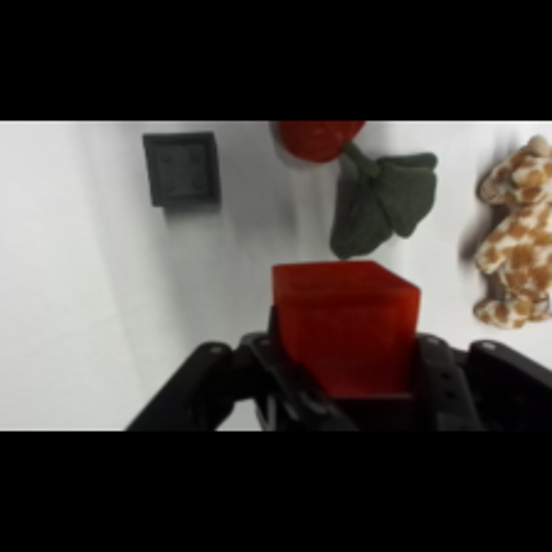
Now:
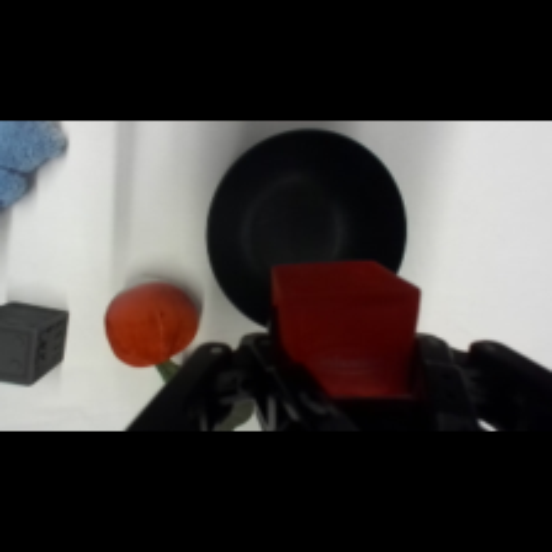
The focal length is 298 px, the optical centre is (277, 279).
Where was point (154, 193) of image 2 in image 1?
out of view
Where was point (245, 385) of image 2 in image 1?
on the gripper
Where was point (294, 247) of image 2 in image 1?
out of view
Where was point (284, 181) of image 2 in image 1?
out of view
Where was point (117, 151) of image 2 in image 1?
out of view
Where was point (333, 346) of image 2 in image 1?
moved
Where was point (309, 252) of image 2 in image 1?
out of view
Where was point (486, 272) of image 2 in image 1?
out of view
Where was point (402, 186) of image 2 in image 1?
out of view
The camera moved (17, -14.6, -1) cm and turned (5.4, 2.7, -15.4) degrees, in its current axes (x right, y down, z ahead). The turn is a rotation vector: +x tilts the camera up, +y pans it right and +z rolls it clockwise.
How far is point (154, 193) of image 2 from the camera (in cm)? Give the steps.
Match in image 1: out of view, so can't triangulate
Depth by eye: about 29.2 cm
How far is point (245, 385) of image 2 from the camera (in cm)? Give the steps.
Match in image 1: it moves with the camera, so can't triangulate
Depth by eye: about 10.8 cm
